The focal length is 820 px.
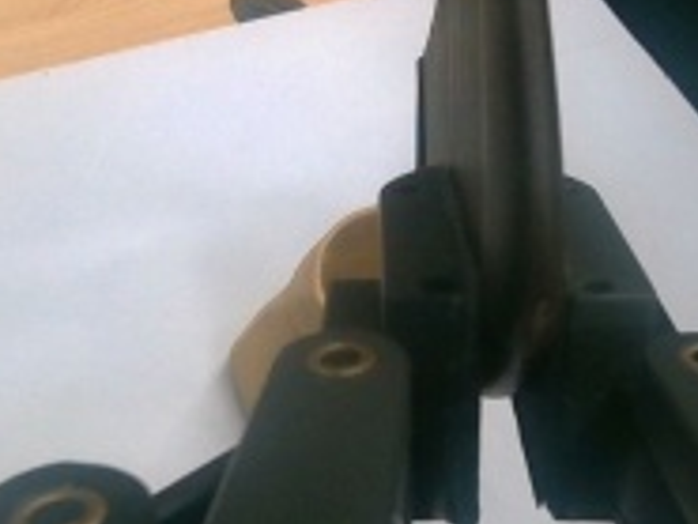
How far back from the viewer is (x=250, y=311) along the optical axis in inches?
13.27

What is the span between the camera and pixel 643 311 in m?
0.082

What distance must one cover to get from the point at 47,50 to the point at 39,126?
0.209ft

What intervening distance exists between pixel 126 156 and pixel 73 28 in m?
0.090

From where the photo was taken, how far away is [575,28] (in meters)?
0.548

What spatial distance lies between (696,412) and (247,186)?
0.314 m

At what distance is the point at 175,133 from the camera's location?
0.370 meters

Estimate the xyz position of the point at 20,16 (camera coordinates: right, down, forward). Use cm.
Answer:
(-14.8, -11.1, 39.5)

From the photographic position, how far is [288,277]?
1.158 ft

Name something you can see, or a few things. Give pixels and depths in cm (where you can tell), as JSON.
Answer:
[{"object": "cup", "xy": [284, 307], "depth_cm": 27.6}, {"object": "stick", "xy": [492, 50]}]

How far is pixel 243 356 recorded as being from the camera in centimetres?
29.9

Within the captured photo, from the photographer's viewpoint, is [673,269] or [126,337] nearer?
[126,337]

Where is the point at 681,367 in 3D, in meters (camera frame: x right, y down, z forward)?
(0.031, 0.010, 0.074)

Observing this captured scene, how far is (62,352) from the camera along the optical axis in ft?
0.978

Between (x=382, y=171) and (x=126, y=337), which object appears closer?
(x=126, y=337)

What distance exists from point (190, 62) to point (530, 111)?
13.12 inches

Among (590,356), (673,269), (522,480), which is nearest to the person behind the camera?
(590,356)

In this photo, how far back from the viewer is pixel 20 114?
0.343 meters
